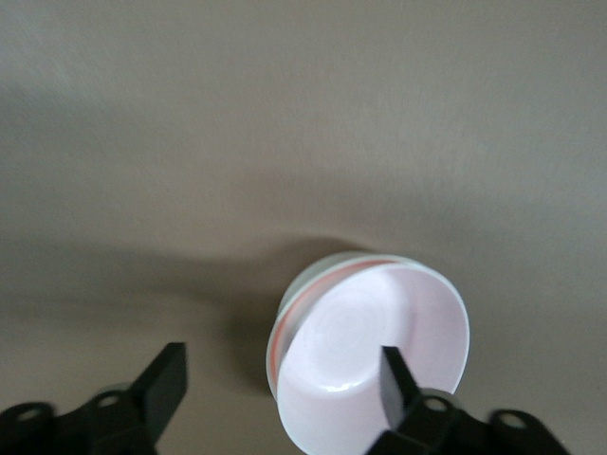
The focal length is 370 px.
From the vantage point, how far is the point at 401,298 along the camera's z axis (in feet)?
0.73

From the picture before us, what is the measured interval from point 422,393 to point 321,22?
179 mm

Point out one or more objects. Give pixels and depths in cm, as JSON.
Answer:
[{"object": "pink bowl", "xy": [372, 364], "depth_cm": 23.3}]

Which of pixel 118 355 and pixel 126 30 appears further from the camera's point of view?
pixel 118 355

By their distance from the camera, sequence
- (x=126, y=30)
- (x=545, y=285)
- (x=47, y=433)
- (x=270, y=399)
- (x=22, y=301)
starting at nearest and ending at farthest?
(x=47, y=433)
(x=126, y=30)
(x=22, y=301)
(x=270, y=399)
(x=545, y=285)

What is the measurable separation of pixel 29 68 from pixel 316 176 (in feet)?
0.49

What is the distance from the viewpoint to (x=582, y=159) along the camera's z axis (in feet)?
0.79

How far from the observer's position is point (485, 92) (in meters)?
0.22

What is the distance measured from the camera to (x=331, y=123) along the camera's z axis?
0.666ft

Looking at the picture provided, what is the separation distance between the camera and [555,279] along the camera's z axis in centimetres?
25.8

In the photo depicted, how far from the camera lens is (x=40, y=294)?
0.20 m

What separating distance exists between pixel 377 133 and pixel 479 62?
2.88 inches

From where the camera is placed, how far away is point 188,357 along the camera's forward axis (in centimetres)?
21.9

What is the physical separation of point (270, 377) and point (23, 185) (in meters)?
0.16

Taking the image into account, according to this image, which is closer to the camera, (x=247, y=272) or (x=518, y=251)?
(x=247, y=272)

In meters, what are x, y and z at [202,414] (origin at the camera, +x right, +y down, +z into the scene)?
(-0.065, 0.115, 0.230)

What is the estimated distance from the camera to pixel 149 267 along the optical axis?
203 mm

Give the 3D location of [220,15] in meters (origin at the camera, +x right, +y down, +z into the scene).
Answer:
(-0.043, -0.107, 0.181)
